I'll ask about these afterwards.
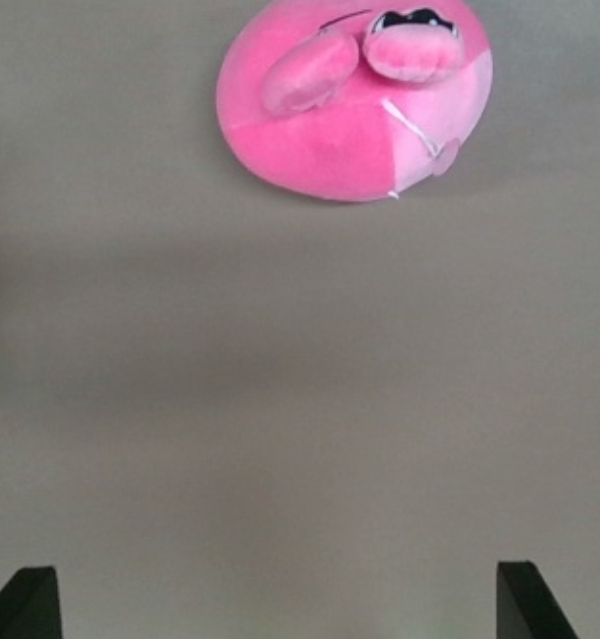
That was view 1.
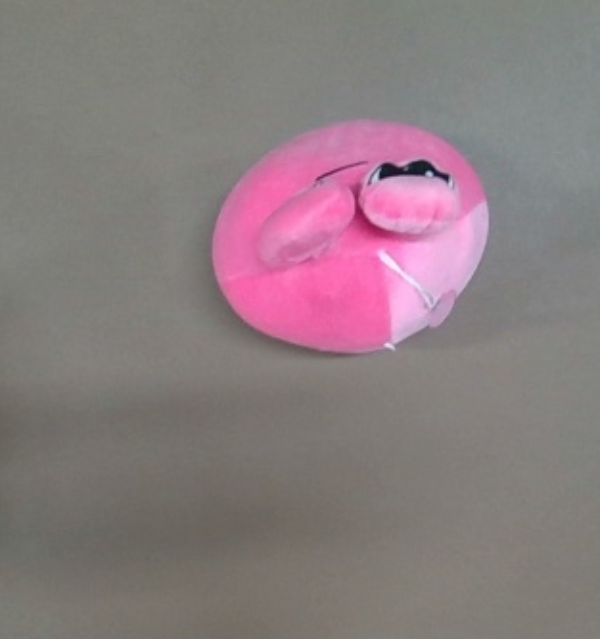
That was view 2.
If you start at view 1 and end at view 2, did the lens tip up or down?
up
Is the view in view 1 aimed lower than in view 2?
yes
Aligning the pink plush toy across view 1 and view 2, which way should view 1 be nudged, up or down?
down
